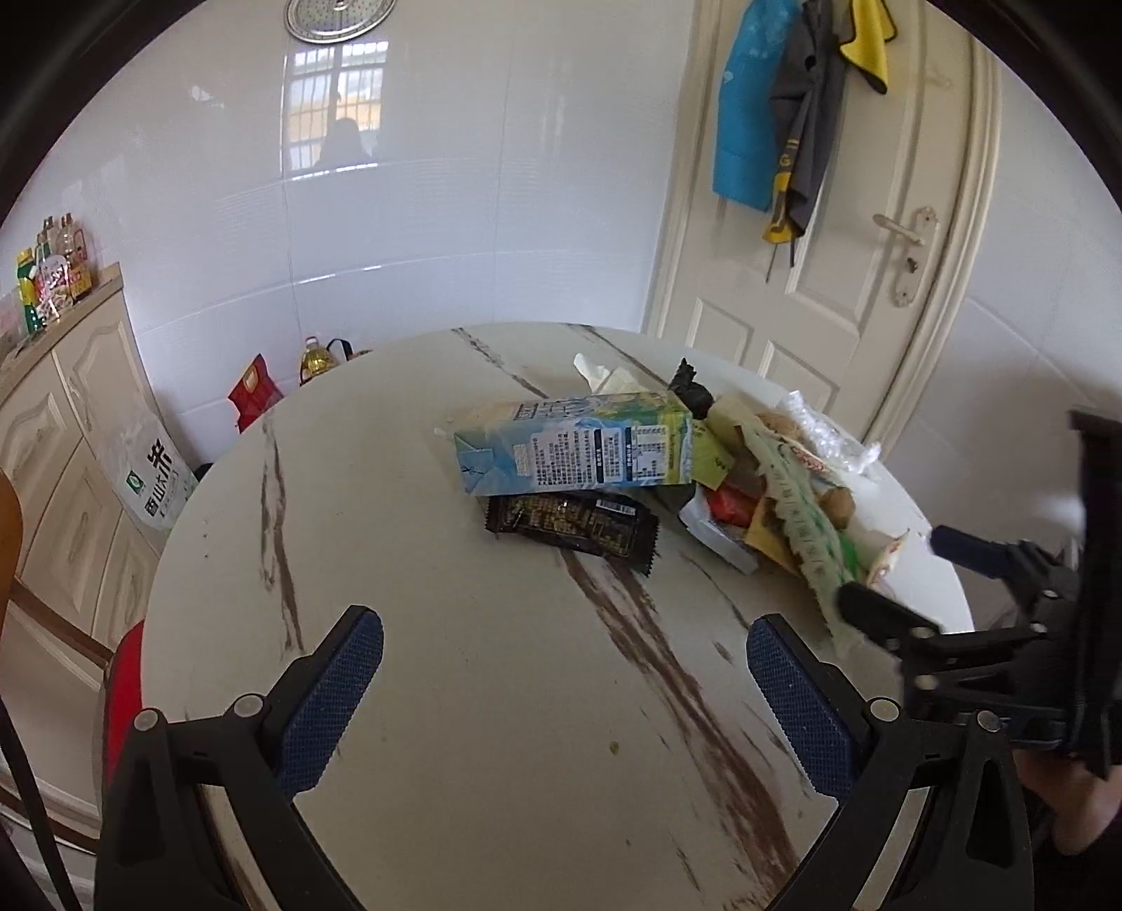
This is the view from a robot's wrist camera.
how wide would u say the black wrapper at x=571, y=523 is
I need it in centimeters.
Just about 3.9 cm.
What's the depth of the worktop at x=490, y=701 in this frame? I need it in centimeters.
Looks like 21.4 cm.
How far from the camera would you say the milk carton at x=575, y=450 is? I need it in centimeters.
27.6 cm, roughly.
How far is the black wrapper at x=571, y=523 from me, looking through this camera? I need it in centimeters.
28.7 cm or so.
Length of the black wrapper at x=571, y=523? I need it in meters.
It comes to about 0.109 m.
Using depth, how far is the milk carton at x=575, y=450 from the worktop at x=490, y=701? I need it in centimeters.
That's roughly 15.5 cm.
